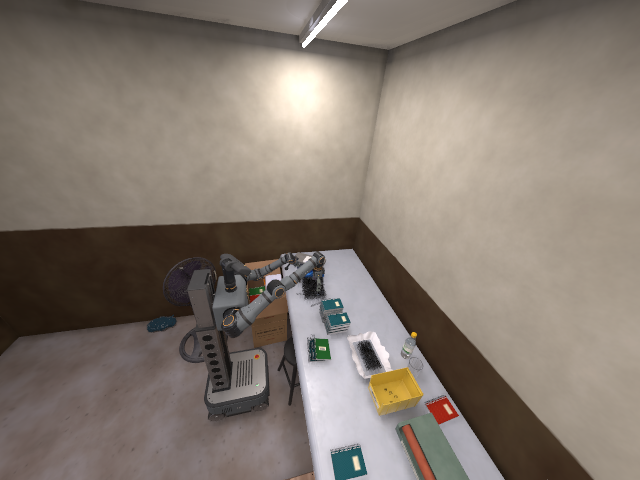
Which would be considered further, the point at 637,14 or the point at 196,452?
the point at 196,452

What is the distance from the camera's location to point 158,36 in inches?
55.01

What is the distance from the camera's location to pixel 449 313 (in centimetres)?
129.5

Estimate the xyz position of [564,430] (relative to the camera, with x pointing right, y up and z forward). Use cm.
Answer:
(87.8, -68.4, 81.1)

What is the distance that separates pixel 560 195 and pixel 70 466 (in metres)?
3.037

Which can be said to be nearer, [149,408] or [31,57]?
[31,57]

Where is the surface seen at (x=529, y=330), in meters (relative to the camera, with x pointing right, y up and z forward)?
(0.836, -0.361, 0.901)

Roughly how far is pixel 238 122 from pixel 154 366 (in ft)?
7.396

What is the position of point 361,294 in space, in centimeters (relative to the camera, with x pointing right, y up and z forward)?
(36.2, -47.5, 196.9)

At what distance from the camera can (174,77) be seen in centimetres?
151.0

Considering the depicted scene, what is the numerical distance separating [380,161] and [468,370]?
1571 millimetres

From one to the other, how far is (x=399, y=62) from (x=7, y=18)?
229.6cm

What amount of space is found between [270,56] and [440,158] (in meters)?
1.344

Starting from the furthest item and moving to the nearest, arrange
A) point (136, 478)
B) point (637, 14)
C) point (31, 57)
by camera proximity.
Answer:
point (136, 478) > point (31, 57) > point (637, 14)

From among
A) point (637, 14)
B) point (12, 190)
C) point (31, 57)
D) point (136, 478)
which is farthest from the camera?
point (12, 190)

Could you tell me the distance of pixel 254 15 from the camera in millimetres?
1260

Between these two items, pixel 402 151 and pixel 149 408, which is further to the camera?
pixel 149 408

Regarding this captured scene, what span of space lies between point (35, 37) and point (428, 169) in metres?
2.399

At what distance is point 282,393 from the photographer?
194.0 cm

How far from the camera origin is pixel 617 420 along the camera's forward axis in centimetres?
68.4

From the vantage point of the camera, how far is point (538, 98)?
2.716 ft

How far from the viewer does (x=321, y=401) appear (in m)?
1.231

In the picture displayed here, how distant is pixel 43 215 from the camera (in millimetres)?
1733
